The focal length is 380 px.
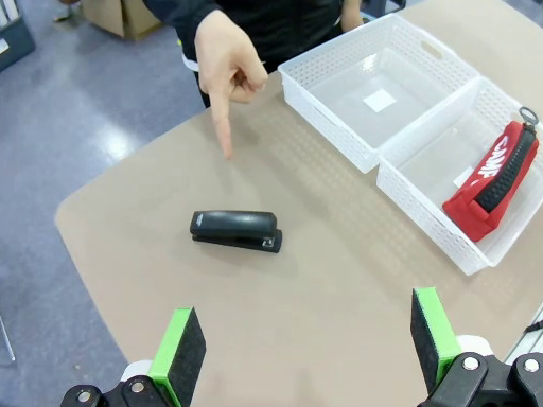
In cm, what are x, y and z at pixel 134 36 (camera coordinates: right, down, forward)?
(-84.9, -102.7, 212.2)

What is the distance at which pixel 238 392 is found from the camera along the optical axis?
16.70 inches

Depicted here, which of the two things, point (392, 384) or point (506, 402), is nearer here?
point (506, 402)

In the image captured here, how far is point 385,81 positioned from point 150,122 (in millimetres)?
1438

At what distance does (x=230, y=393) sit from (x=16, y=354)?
1.386m

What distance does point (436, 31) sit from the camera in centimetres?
75.1

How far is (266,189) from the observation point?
1.835ft

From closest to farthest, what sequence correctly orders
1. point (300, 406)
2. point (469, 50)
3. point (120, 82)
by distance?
point (300, 406)
point (469, 50)
point (120, 82)

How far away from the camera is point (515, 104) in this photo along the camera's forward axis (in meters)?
0.545

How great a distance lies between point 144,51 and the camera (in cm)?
211.0

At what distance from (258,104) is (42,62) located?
7.566 ft

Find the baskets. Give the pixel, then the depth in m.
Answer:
(418, 140), 0.554 m

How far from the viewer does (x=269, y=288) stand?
1.600 feet

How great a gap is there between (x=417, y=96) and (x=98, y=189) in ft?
1.866

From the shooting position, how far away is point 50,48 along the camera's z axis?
2.241 metres

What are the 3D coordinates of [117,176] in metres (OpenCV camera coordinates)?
(-0.243, -0.042, 0.574)

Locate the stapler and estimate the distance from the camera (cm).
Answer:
(237, 229), 47.3 cm

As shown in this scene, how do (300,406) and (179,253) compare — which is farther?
(179,253)

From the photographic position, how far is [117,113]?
6.166 ft
